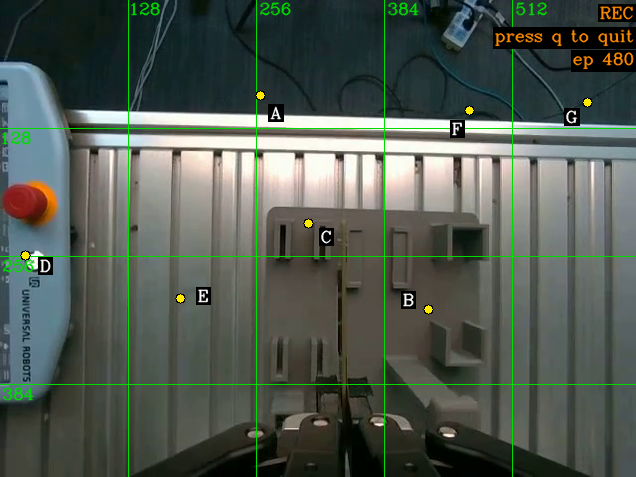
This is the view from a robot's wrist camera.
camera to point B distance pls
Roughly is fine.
38 centimetres.
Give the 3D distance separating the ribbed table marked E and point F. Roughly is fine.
118 centimetres.
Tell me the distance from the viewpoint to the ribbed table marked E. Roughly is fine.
38 centimetres.
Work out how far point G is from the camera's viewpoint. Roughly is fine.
129 centimetres.
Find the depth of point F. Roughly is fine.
125 centimetres.
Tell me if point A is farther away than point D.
Yes.
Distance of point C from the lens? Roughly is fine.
38 centimetres.
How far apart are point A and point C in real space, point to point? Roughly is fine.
96 centimetres.
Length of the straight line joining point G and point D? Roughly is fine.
156 centimetres.
